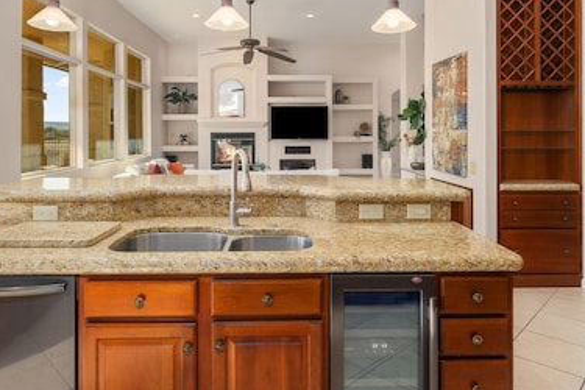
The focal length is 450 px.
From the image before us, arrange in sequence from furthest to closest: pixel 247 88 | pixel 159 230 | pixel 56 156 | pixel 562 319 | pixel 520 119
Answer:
pixel 247 88, pixel 56 156, pixel 520 119, pixel 562 319, pixel 159 230

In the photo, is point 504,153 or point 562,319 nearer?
point 562,319

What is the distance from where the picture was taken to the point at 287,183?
2431mm

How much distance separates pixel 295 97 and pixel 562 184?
607 centimetres

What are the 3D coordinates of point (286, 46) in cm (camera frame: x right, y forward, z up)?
(-13, 926, 318)

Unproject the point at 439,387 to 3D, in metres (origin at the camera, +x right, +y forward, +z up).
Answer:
(0.51, 1.68, -0.66)

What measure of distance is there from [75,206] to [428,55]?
393cm

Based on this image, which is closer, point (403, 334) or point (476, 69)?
point (403, 334)

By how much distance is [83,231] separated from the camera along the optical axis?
1.88m

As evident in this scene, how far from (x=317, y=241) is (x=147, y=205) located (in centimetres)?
98

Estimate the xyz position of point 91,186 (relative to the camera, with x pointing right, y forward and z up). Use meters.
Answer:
(-1.05, 2.35, 0.05)

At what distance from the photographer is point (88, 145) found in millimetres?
5766

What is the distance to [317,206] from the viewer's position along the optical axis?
2.27m

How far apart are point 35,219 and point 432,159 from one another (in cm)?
370

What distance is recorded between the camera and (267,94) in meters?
8.89

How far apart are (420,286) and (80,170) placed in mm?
4957

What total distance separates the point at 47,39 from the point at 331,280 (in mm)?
4724

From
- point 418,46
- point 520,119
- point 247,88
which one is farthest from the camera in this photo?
point 247,88

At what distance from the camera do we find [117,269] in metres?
1.57

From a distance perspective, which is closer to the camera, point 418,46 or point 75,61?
point 75,61

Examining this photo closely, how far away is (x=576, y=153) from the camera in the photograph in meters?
3.74

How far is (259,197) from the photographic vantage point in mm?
2334

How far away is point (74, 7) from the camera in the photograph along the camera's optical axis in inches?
201
